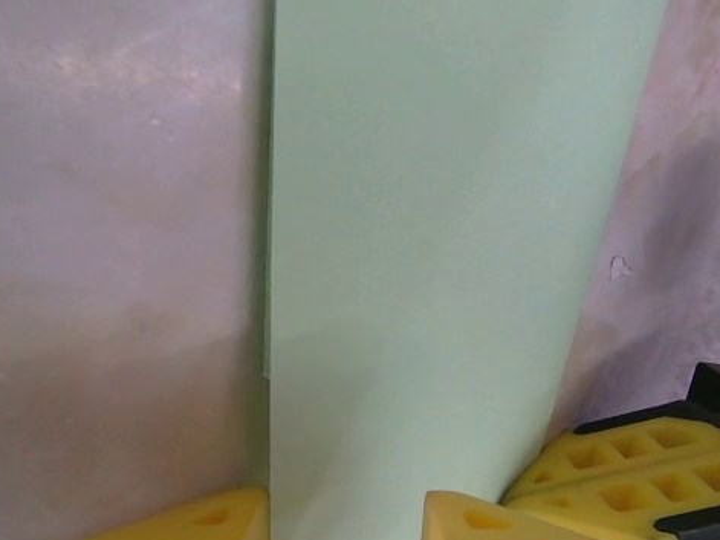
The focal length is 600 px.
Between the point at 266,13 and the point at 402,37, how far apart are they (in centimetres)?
2.2

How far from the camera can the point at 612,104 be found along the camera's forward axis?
0.132m

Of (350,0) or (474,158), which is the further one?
(474,158)

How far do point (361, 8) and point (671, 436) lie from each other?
0.145m

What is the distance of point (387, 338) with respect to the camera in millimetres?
102

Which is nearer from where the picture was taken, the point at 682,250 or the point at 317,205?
the point at 317,205

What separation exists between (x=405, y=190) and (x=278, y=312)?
2.8 cm

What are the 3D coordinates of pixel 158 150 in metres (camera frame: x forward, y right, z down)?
(0.066, -0.022, -0.013)

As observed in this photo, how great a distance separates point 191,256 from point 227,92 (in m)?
0.020

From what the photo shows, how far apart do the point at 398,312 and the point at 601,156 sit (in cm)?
6.6

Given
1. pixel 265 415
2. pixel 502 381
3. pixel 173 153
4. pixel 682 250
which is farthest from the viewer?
pixel 682 250

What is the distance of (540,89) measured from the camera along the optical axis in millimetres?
111

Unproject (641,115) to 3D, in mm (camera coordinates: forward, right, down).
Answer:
(144, 66, -36)

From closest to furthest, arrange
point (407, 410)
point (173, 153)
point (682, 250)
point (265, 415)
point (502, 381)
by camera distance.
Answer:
point (173, 153)
point (265, 415)
point (407, 410)
point (502, 381)
point (682, 250)

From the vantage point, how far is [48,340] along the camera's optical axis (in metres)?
0.064

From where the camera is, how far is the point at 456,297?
11.3 centimetres

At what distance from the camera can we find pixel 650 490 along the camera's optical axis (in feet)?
0.468

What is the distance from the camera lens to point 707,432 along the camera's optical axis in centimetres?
16.1

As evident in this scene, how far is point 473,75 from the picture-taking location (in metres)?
0.097

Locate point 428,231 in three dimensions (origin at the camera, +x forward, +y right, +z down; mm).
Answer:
(101, 11, -6)

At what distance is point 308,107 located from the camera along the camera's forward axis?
7.7 centimetres

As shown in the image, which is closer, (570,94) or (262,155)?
(262,155)
